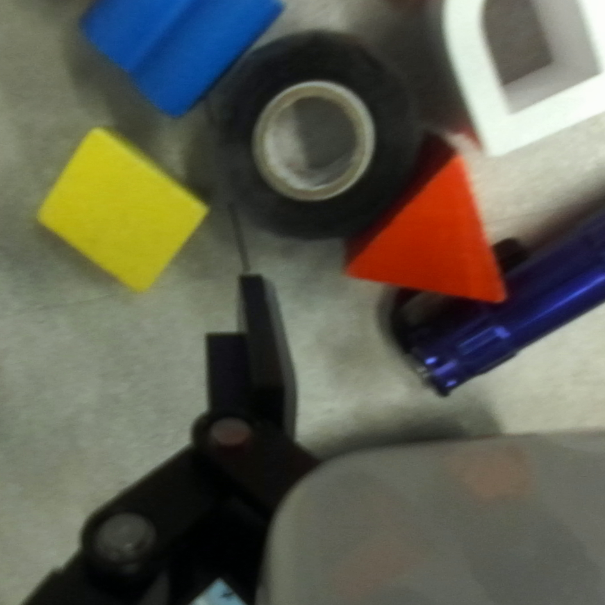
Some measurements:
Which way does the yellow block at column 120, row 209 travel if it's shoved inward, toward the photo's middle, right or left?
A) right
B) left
A)
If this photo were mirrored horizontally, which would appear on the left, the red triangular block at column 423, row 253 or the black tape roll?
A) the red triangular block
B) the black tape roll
A)
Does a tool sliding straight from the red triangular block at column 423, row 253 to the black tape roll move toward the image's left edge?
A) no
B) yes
B)
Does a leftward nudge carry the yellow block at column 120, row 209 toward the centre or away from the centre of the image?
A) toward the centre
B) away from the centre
B)
